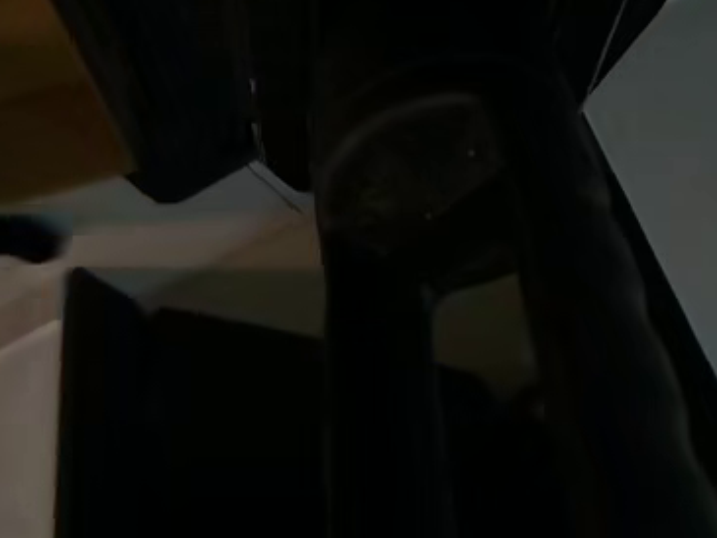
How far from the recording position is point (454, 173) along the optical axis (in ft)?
0.204

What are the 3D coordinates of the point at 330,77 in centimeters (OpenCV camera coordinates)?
(-0.2, -1.6, 6.5)

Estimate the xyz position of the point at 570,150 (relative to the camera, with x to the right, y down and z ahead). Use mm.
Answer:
(15, -9, 58)

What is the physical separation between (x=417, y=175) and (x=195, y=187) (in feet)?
3.081

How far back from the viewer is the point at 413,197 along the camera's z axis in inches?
2.52

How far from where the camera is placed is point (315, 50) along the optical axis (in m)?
0.068

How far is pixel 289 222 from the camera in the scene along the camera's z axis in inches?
42.37

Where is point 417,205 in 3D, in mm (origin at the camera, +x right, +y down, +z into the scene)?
(5, -5, 64)

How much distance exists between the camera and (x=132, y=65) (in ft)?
2.620

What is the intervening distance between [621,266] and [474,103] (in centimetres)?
1.6

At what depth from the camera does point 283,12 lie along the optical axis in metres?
0.066

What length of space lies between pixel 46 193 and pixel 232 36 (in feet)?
2.478

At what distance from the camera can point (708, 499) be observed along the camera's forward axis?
4.9 cm

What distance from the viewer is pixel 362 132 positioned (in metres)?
0.061

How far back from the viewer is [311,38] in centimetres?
6.8
